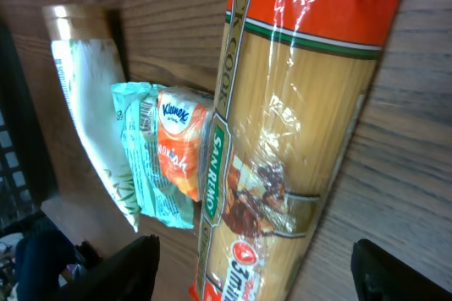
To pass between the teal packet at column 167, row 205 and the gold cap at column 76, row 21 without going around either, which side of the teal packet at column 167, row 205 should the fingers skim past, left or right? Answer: Left
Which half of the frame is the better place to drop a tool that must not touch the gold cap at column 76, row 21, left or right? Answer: Right
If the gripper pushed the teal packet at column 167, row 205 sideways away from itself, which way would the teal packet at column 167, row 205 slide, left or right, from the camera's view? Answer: Left
